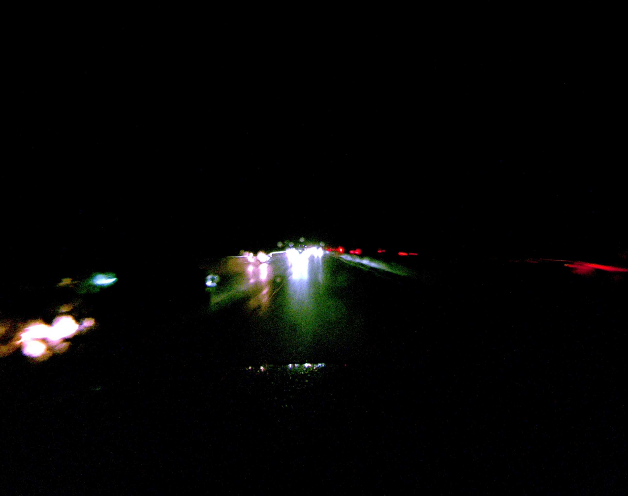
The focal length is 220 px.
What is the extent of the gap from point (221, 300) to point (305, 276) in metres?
6.37

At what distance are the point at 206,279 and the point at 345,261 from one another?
20259 mm

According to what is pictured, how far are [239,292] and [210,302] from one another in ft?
8.52

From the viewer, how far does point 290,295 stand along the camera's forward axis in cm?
790

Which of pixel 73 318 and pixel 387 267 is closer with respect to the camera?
pixel 73 318

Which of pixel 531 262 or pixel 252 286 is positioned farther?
pixel 531 262

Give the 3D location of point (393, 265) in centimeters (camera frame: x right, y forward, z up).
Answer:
(362, 1021, -70)

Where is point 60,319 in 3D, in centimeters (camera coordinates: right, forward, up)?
(-357, 309, -96)

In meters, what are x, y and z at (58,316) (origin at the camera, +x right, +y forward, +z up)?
(-3.62, 3.11, -0.93)

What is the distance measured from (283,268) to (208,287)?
12.5 m

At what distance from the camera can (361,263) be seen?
17.2m

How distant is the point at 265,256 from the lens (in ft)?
91.8

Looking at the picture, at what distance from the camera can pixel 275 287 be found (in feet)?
31.9

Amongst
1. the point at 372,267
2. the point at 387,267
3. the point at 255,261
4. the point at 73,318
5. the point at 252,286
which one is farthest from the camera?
the point at 255,261

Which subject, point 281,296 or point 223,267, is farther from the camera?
point 223,267

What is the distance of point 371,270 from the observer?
539 inches

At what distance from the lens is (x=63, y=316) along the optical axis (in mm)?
3108

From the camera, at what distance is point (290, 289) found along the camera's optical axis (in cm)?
906

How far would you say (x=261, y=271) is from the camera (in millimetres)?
16655

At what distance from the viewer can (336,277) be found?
463 inches

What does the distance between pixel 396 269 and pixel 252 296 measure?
243 inches

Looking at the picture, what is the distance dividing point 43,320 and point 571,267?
22.8m

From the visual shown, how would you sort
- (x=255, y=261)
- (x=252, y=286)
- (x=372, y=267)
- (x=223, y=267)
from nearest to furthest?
(x=252, y=286) → (x=372, y=267) → (x=223, y=267) → (x=255, y=261)
